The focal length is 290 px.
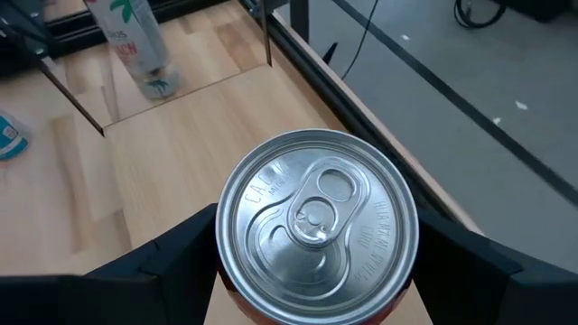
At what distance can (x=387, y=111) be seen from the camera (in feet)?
4.853

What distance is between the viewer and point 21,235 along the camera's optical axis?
0.980 feet

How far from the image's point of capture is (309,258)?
7.4 centimetres

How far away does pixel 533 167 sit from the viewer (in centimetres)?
127.2

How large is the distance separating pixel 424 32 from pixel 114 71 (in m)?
1.883

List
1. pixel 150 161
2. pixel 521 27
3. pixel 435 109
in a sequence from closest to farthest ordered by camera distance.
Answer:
1. pixel 150 161
2. pixel 435 109
3. pixel 521 27

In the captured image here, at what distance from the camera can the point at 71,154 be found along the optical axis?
35.1 centimetres

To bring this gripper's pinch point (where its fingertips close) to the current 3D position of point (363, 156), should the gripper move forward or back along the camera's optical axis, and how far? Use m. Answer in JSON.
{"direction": "back", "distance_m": 0.023}

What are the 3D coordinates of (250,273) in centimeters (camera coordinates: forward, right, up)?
(7.2, -0.9, -2.7)

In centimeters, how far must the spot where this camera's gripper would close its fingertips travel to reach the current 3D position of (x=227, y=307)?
14.3

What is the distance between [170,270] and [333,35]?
6.526 ft

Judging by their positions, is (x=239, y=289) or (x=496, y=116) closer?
(x=239, y=289)

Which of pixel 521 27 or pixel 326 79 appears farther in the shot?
pixel 521 27

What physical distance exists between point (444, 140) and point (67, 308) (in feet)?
5.066

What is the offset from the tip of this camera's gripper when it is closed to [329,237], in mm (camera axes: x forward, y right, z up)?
(-35, 0, 0)

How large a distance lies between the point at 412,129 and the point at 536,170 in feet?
1.791

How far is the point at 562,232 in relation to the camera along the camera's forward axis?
112.0cm

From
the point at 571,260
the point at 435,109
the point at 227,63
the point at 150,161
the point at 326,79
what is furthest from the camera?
the point at 435,109

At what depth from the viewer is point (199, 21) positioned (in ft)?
1.584

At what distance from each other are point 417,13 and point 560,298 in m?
2.255

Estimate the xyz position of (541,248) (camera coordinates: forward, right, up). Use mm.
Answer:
(1089, 957, -319)

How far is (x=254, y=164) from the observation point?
0.281 feet

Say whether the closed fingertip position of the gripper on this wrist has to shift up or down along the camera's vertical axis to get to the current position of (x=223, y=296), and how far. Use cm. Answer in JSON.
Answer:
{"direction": "down", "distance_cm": 7.9}

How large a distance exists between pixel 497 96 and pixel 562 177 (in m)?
0.491

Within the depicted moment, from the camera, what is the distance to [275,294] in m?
0.071

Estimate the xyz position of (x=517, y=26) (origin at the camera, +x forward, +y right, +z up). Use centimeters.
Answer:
(177.2, 141.3, 84.4)

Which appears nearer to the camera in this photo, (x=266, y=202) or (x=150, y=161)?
(x=266, y=202)
